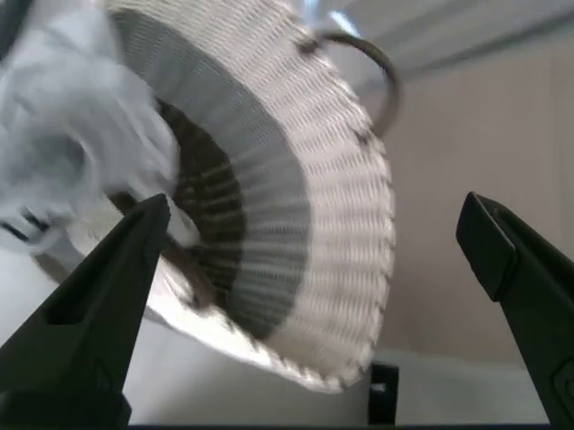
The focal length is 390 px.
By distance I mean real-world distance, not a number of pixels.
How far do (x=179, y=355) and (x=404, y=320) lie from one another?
0.546 meters

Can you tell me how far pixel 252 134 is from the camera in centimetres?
62.5

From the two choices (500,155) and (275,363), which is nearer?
(275,363)

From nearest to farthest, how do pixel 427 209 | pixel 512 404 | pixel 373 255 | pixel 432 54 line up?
pixel 373 255 < pixel 512 404 < pixel 427 209 < pixel 432 54

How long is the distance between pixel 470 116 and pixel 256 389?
0.869 m

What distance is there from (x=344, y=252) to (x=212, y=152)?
30.9 centimetres

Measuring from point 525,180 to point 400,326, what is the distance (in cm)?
45.3

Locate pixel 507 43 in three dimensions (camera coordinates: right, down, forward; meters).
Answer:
(0.604, -0.470, 1.050)

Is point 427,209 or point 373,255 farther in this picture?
point 427,209

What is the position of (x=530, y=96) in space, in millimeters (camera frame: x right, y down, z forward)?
(589, -288, 928)

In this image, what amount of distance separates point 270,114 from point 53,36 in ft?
1.085

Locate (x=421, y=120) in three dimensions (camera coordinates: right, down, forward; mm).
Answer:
(385, -272, 1105)

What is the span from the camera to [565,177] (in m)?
0.831

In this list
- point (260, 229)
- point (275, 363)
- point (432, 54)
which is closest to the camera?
point (275, 363)

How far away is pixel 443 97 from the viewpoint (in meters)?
1.081

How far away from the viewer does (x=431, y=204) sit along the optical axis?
101.0 centimetres

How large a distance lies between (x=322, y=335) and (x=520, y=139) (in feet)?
2.376

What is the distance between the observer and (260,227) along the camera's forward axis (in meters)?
0.687

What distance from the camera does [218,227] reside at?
745 millimetres

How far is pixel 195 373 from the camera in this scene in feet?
2.543

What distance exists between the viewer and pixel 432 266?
0.959m

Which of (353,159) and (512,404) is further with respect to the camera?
(512,404)

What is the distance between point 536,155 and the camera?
880 millimetres
